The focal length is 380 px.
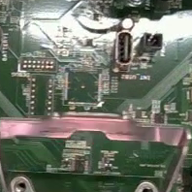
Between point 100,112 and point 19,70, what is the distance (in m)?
0.041

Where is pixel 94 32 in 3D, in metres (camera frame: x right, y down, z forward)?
(-0.001, -0.028, 0.177)

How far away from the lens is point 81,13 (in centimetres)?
17.8

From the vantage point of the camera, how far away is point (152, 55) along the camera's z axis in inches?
6.97

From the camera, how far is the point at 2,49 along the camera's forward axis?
0.174 meters

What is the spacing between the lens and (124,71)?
0.175m

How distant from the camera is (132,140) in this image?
0.171 m

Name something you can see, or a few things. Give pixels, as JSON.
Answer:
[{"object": "cpu cover", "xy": [87, 128]}]

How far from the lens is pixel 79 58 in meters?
0.175

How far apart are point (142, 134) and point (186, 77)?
3.3cm

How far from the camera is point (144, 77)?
0.576ft

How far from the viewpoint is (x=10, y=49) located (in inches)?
6.85

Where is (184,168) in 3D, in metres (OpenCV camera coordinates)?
(0.039, 0.032, 0.171)

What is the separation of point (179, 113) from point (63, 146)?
54 millimetres

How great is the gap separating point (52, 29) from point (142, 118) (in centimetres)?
5.7
